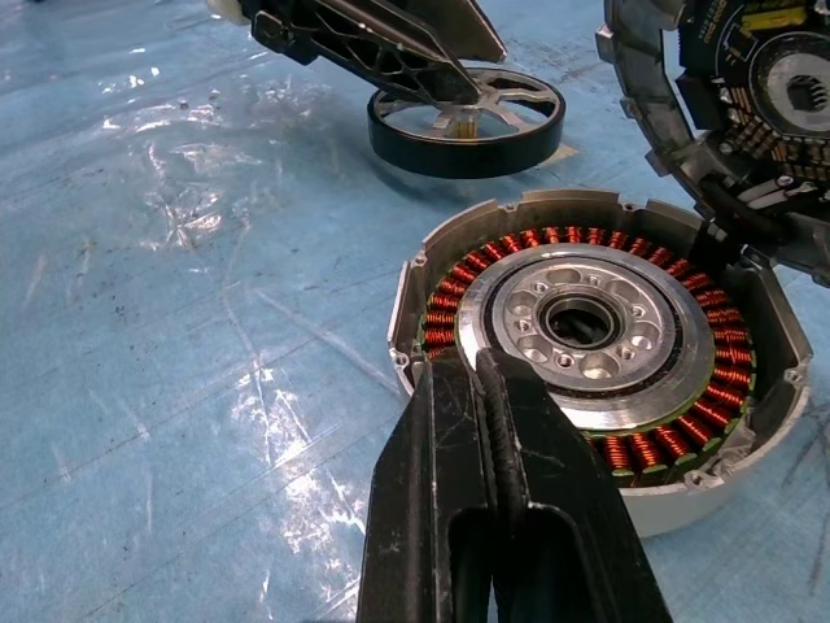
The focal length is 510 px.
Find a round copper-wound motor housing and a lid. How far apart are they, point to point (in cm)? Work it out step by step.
Round copper-wound motor housing: at (662, 506), depth ≈ 9.7 cm
Lid: at (739, 126), depth ≈ 10.9 cm
Offset across the image ≈ 8.1 cm
Depth offset = 10.9 - 9.7 = 1.2 cm
Total distance = √(offset across the image² + depth offset²) = √(8.1² + 1.2²) = 8.2 cm
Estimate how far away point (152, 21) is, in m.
0.434
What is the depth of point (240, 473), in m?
0.139
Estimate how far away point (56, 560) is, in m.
0.127
